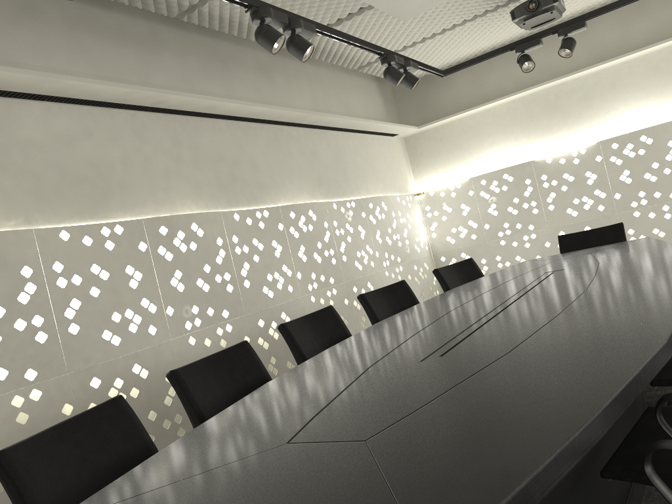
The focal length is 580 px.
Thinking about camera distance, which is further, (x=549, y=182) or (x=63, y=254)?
(x=549, y=182)

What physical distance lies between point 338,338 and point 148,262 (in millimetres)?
1088

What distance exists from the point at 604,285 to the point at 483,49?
3838 mm

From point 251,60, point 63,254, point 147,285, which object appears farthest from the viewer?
point 251,60

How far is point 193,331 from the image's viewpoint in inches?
126

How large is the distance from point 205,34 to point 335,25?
876mm

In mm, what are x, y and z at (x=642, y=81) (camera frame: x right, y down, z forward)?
(2638, -1464, 5005)

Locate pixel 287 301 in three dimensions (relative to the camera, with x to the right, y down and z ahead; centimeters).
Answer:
(-33, 33, 388)

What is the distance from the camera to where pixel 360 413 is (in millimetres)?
1211

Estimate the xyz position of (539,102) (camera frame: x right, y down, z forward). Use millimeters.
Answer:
(1907, -1408, 5465)

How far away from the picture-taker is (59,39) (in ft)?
9.58

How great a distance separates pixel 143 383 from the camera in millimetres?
2836

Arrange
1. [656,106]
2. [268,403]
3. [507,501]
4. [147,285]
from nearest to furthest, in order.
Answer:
1. [507,501]
2. [268,403]
3. [147,285]
4. [656,106]

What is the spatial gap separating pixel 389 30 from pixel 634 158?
7.94ft

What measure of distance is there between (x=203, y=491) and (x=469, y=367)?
0.68 m

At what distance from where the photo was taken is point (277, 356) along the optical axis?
3.71m

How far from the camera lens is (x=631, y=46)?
16.5 feet

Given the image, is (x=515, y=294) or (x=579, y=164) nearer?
(x=515, y=294)

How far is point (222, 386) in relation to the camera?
1977 millimetres

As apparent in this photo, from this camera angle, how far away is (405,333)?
2.09 metres

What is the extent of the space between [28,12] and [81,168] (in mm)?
783

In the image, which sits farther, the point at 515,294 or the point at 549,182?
the point at 549,182

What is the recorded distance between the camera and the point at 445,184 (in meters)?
6.04
